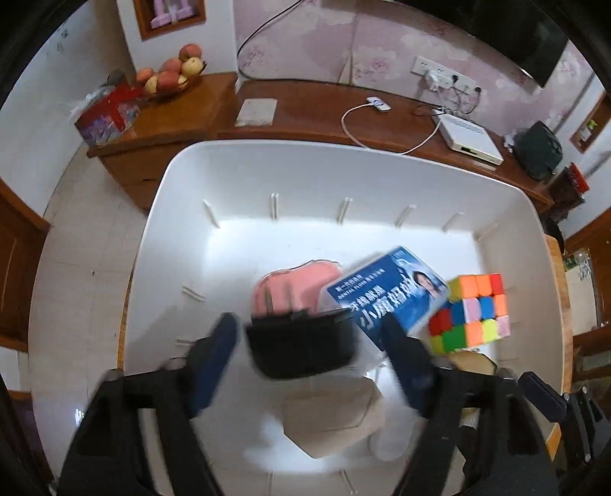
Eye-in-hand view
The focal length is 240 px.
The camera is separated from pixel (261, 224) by 207 mm.
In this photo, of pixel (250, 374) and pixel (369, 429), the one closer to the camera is pixel (369, 429).
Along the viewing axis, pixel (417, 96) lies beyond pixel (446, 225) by 609 mm.
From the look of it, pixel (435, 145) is 717 mm from the camera.
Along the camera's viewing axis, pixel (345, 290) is 142 mm out.
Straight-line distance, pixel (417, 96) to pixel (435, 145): 352 mm.
